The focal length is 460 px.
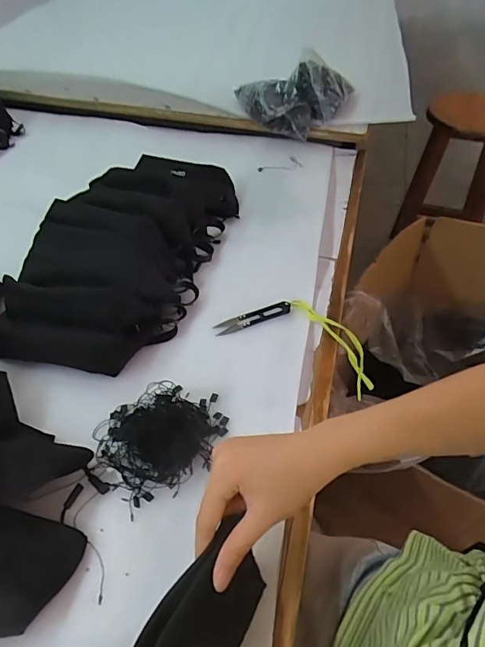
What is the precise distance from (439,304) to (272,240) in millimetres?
784

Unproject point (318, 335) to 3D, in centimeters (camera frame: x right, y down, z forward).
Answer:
(9.5, 1.6, 57.7)

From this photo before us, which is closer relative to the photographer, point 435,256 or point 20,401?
point 20,401

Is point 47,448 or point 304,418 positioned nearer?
point 47,448

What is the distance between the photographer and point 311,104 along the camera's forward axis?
0.836 meters

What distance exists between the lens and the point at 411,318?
4.349 feet

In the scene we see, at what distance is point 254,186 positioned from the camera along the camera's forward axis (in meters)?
0.765

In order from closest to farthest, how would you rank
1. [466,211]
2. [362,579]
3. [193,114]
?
[362,579] < [193,114] < [466,211]

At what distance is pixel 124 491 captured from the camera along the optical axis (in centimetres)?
44.0

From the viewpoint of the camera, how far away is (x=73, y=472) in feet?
1.471

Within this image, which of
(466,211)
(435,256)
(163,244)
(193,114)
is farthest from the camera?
(466,211)

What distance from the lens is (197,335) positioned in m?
0.572

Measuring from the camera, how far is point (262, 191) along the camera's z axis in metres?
0.750

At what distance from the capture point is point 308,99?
0.829 m

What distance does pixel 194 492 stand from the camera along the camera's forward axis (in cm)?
44.1

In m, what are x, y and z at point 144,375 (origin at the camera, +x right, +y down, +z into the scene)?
(-0.115, 0.061, 0.541)

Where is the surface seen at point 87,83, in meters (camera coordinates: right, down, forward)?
(-0.306, -0.477, 0.908)

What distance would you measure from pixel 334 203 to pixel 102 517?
59.0cm

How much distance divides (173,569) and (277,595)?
0.092 m

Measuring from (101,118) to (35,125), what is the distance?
135 mm

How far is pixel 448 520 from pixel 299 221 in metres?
0.532

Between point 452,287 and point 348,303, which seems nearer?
point 348,303

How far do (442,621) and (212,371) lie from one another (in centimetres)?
32.9
